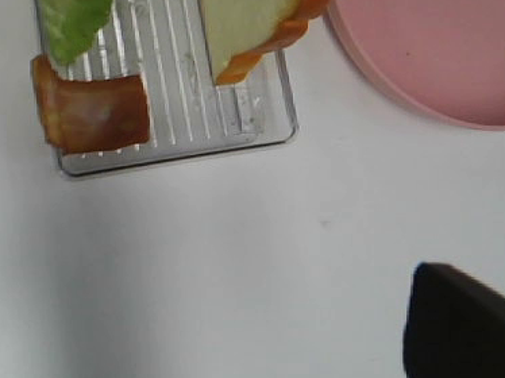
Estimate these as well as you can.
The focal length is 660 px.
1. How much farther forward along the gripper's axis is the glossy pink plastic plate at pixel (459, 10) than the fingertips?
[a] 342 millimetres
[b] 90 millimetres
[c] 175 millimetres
a
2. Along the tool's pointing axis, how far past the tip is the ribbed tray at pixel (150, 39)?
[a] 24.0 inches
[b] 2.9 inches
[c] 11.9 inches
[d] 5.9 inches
c
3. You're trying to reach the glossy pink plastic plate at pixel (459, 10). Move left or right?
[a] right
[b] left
a
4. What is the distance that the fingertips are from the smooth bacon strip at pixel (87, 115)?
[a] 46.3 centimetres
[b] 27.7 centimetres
b
